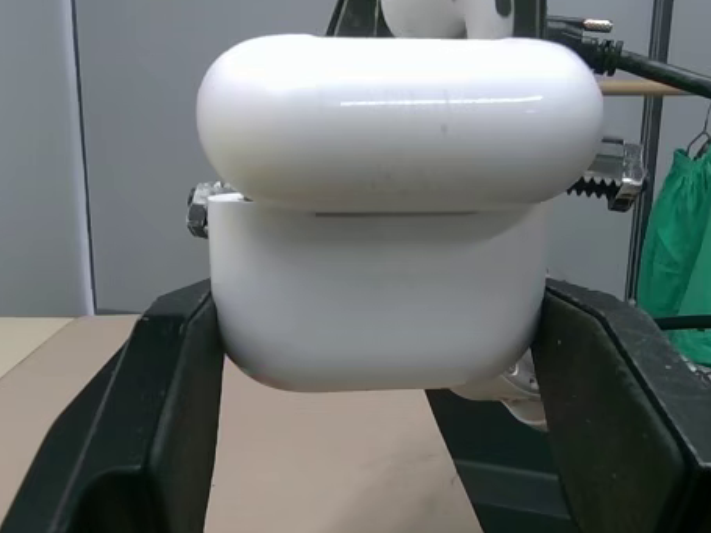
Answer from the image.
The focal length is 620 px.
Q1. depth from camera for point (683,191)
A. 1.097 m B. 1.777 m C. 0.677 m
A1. A

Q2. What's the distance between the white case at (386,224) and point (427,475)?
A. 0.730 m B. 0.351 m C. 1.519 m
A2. B

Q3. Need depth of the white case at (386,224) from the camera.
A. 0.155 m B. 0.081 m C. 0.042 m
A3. B

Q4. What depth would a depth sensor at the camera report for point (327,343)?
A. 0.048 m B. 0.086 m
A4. B

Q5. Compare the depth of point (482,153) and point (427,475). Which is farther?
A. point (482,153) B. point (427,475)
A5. B

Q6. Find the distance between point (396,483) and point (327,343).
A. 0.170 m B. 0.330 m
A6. B

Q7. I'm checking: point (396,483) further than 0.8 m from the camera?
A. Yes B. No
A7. B

